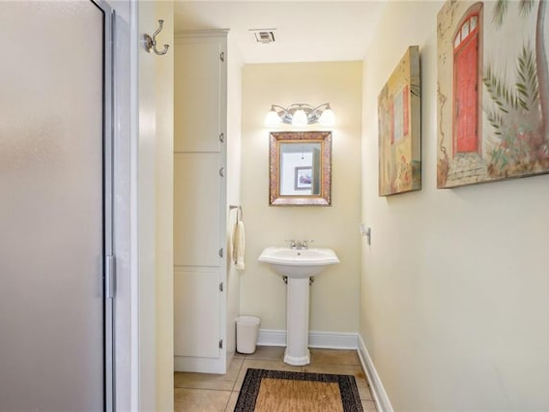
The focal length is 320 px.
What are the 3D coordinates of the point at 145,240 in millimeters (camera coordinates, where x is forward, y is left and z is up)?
(1157, 470, -125)

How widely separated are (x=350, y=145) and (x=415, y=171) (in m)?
1.54

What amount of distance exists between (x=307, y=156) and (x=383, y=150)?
102 centimetres

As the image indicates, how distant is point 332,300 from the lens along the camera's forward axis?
2905 mm

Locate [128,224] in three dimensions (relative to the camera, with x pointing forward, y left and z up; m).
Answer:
(1.09, 0.50, -0.06)

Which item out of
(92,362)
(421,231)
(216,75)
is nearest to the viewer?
(92,362)

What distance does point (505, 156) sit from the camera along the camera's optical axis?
723mm

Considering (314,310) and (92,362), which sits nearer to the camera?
(92,362)

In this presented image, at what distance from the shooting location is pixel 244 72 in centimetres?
293

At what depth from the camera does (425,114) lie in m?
1.32

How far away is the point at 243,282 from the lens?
2.96 m

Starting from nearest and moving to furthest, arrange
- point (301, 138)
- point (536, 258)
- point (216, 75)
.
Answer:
1. point (536, 258)
2. point (216, 75)
3. point (301, 138)

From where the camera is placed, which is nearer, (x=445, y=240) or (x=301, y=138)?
(x=445, y=240)

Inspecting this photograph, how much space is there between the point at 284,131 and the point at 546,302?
8.03 feet

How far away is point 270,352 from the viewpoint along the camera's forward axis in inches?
110

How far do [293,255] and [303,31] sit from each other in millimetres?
1749

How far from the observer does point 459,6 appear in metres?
0.95

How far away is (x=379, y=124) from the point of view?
2.05 m

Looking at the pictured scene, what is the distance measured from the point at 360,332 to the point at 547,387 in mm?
2303

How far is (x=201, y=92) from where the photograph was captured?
2.38 metres

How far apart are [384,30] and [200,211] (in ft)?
5.76

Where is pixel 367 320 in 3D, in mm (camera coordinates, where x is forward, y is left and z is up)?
(2487, -734, -901)
